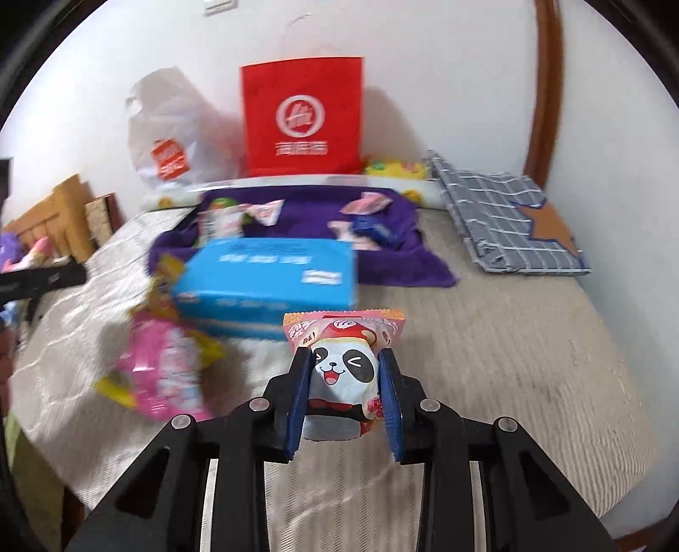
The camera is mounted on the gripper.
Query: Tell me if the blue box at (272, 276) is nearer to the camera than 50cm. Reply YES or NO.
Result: YES
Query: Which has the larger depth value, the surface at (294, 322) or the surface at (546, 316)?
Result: the surface at (546, 316)
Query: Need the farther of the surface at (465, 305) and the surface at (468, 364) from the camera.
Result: the surface at (465, 305)
